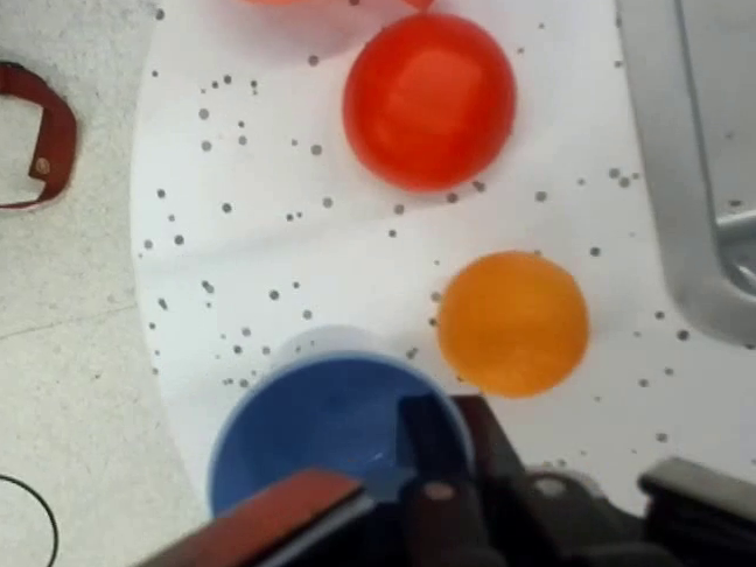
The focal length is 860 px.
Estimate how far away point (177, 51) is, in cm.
25.6
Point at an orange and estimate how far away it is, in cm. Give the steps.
Location: (515, 322)
Opposite edges: (438, 324), (588, 324)
Size in the image = 588 - 438 = 150 px
Real size: about 4.0 cm
Depth = focal length * real size / size in the image = 860 * 4.0 / 150 = 22.9 cm
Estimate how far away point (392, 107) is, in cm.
22.0
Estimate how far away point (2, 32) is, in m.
0.821
